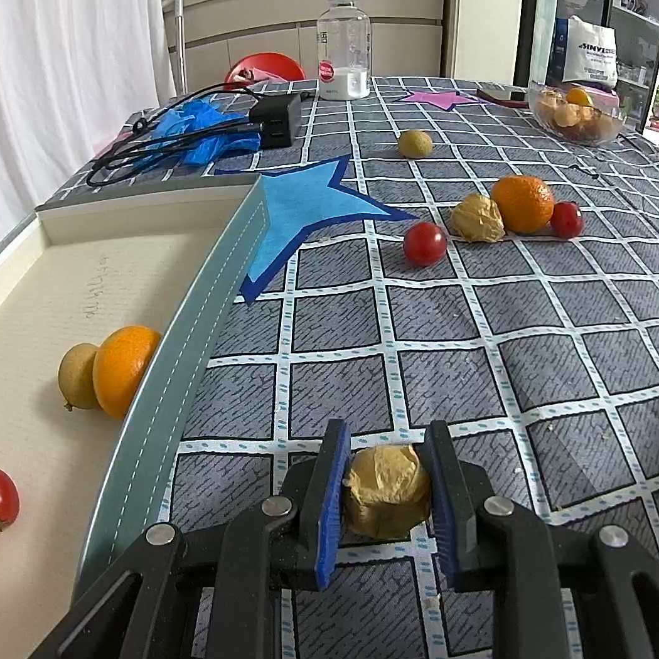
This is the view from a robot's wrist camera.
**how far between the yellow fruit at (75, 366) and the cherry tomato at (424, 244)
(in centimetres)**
~16.3 centimetres

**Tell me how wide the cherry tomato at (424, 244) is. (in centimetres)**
~2.1 centimetres

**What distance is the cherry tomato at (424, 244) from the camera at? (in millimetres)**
~182 millimetres

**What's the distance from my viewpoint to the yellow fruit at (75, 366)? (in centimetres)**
~11.2 centimetres

